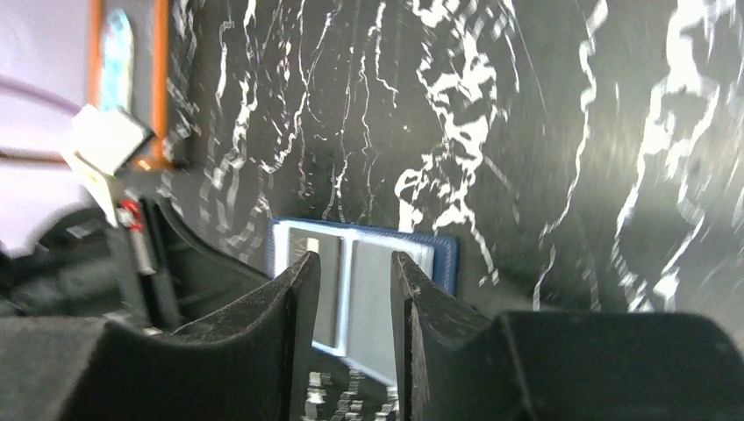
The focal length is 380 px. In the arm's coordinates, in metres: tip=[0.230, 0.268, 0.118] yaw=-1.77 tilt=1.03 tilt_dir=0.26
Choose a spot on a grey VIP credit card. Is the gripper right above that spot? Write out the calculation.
Grey VIP credit card: at (305, 240)
Where the gripper would land: (457, 244)
Error right in the picture ~ -0.123 m
Error up in the picture ~ -0.001 m
Picture right, in the arm's axes = (cos(yaw), sin(yaw)) = (cos(-1.77), sin(-1.77)) = (-0.198, -0.980)
Picture up, in the arm's axes = (-sin(yaw), cos(yaw)) = (0.980, -0.198)
Move = error right * picture right + error up * picture up = -0.123 * (-0.198, -0.980) + (-0.001) * (0.980, -0.198) = (0.023, 0.121) m
Target = tip + move = (0.230, 0.268) + (0.023, 0.121) = (0.253, 0.389) m
Length of the move = sqrt(0.023**2 + 0.121**2) = 0.123 m
Lined up (within 0.02 m)? 0.123 >= 0.02, so no
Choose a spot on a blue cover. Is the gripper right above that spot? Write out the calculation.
Blue cover: at (442, 243)
Where the gripper would land: (457, 244)
Error right in the picture ~ -0.008 m
Error up in the picture ~ 0.000 m
Picture right, in the arm's axes = (cos(yaw), sin(yaw)) = (cos(-1.77), sin(-1.77)) = (-0.198, -0.980)
Picture up, in the arm's axes = (-sin(yaw), cos(yaw)) = (0.980, -0.198)
Move = error right * picture right + error up * picture up = -0.008 * (-0.198, -0.980) + 0.000 * (0.980, -0.198) = (0.002, 0.008) m
Target = tip + move = (0.230, 0.268) + (0.002, 0.008) = (0.232, 0.276) m
Length of the move = sqrt(0.002**2 + 0.008**2) = 0.008 m
Lined up (within 0.02 m)? 0.008 < 0.02, so yes
